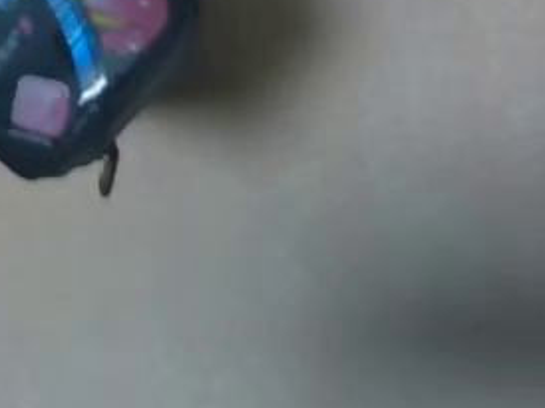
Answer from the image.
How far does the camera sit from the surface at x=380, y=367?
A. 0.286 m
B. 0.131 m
A.
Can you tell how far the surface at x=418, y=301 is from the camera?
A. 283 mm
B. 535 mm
A.
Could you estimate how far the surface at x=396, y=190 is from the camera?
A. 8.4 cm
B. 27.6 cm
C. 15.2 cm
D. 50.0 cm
B.
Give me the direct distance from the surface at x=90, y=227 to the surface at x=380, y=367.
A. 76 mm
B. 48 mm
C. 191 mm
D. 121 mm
A.
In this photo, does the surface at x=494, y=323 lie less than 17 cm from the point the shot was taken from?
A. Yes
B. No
B.
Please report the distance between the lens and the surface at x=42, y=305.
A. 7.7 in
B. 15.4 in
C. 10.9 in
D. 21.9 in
C.
